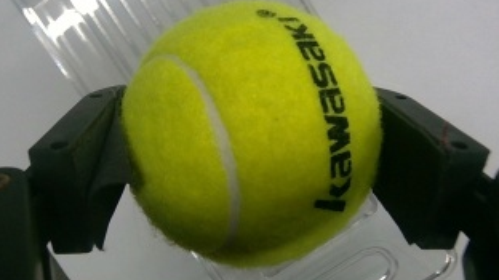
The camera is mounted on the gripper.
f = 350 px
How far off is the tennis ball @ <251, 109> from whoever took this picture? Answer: 5.8cm
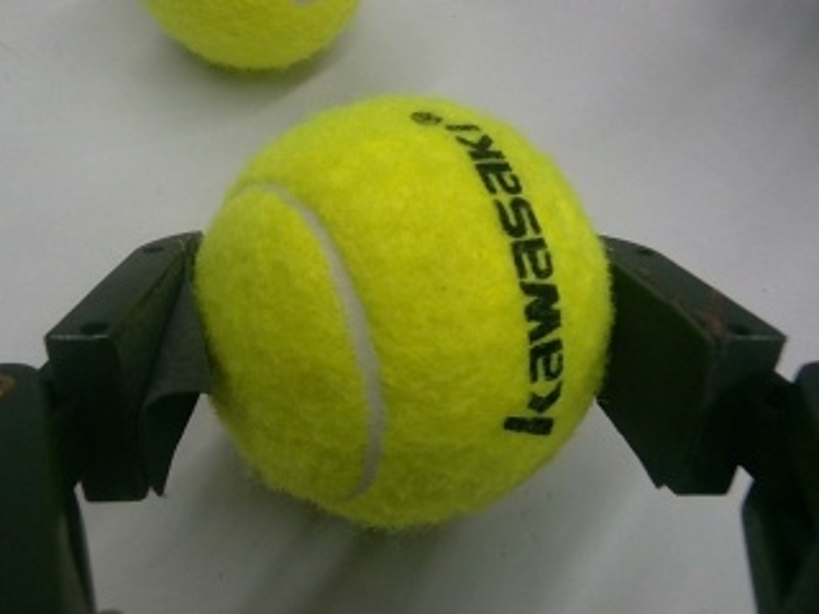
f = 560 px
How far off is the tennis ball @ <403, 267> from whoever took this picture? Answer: 5.8cm
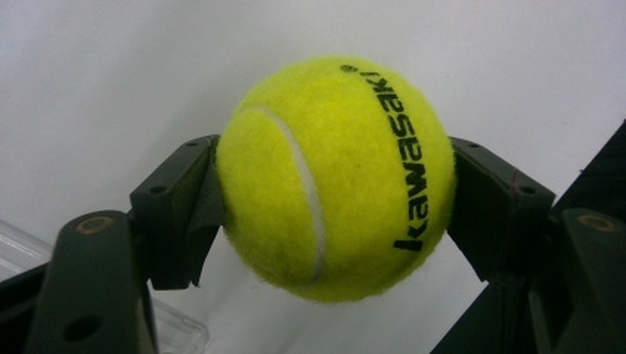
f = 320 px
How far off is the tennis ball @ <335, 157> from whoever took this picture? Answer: 5.8cm
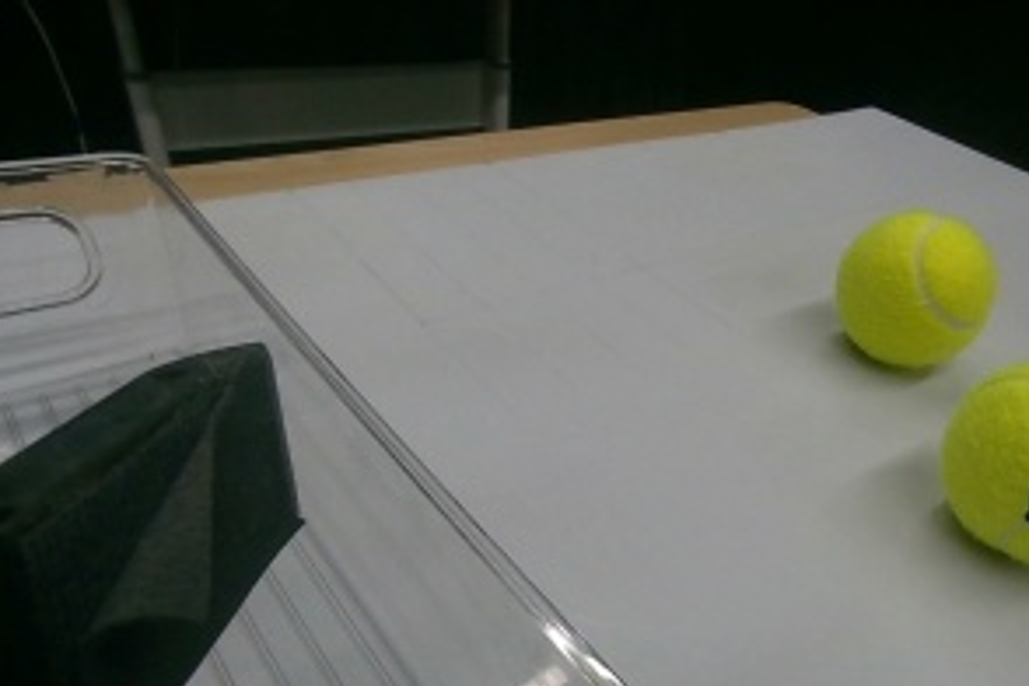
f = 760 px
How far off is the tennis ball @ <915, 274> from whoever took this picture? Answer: 30.3cm
